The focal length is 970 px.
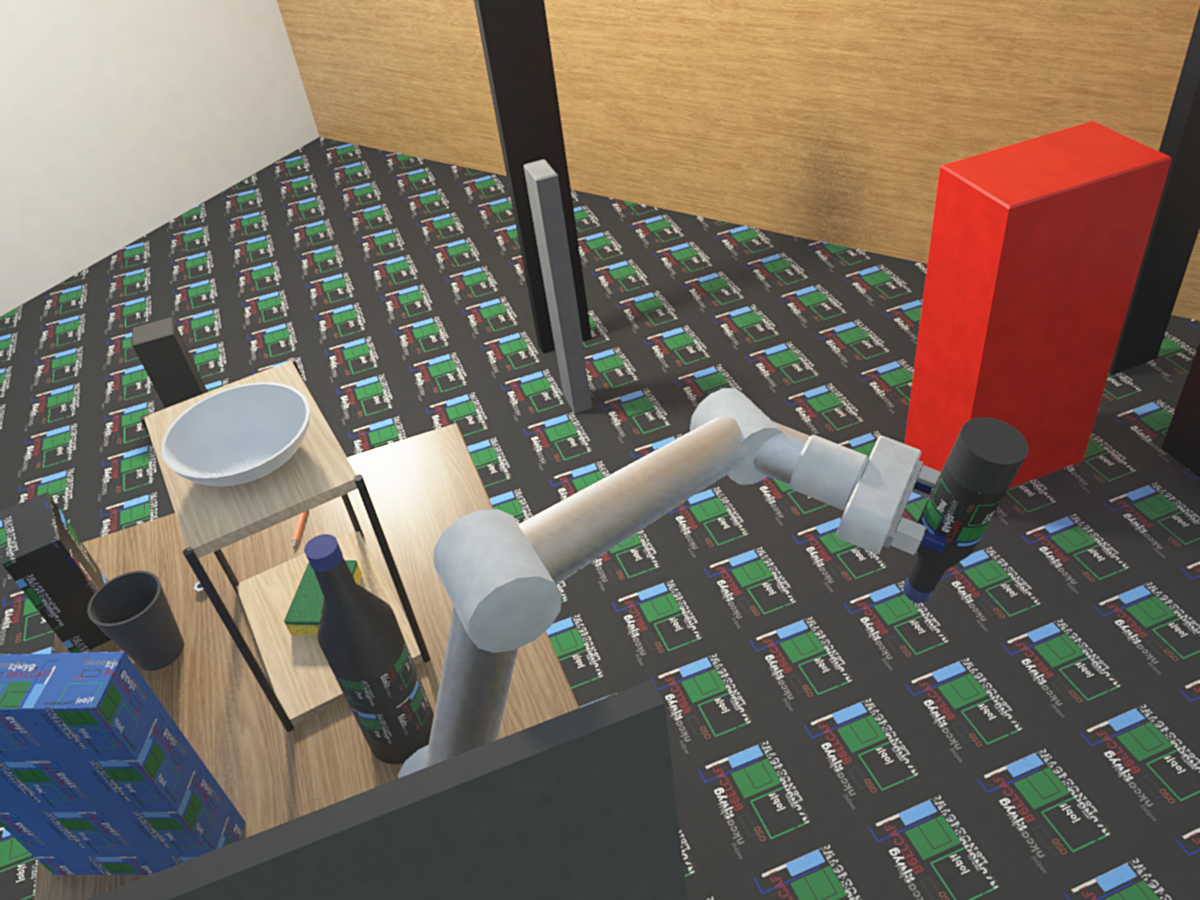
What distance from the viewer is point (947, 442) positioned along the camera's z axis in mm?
2302

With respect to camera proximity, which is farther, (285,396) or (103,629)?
(103,629)

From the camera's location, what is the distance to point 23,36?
341.9 cm

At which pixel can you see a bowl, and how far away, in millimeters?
[237,434], 1008 millimeters

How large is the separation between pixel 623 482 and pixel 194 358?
2833 millimetres

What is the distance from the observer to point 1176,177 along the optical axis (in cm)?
230.0

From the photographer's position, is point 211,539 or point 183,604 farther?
point 183,604

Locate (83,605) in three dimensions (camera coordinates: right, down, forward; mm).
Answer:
(-621, 187, 1163)

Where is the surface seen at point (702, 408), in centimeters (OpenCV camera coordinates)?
(10.8, -4.4, 102.2)

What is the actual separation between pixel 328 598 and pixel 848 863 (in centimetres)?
127.5

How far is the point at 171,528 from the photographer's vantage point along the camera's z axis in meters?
1.354

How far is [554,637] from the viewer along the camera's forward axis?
2218 millimetres

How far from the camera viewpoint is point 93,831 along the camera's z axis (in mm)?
912

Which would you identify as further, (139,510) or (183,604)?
(139,510)

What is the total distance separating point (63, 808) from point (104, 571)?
484 millimetres

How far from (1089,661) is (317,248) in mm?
3005

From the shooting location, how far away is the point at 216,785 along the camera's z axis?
946 mm

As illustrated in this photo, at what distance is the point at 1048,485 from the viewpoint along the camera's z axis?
2401 mm
